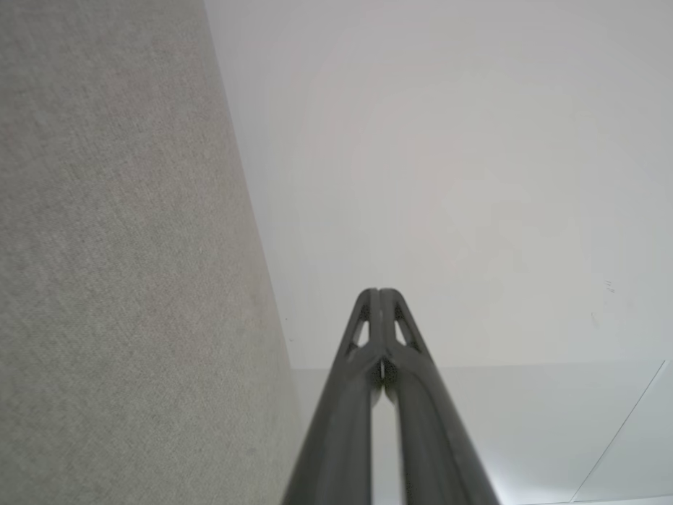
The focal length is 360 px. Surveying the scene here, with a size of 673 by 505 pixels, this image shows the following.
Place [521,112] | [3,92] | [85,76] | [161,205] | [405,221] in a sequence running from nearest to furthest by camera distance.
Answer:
[3,92]
[85,76]
[161,205]
[521,112]
[405,221]

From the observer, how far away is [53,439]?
16.5 cm

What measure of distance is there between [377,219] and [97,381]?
1.537ft

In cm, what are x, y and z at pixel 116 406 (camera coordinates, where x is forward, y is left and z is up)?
(19.9, 11.5, -8.1)

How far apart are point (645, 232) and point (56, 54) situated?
2.341ft

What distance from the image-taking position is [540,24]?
1.253 feet

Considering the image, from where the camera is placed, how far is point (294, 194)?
593mm

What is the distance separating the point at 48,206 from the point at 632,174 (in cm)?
64.3

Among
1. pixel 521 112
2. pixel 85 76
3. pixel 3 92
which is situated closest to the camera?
pixel 3 92

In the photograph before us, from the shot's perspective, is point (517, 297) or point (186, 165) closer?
point (186, 165)

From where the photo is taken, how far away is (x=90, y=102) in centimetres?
18.4

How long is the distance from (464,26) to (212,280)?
413mm

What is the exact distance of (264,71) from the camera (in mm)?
487

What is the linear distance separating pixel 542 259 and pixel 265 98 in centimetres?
50.9

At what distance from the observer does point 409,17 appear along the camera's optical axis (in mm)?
422

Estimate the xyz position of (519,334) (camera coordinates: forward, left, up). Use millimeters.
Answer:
(670, -364, -165)

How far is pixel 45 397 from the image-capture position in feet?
0.53

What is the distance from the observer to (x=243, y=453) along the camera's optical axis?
0.35m

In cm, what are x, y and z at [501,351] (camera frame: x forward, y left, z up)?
(70.2, -34.1, -20.6)

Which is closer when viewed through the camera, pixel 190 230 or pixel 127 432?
pixel 127 432

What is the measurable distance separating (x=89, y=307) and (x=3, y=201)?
61 millimetres

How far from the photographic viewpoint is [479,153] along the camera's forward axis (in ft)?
1.62

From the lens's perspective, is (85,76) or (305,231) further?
(305,231)
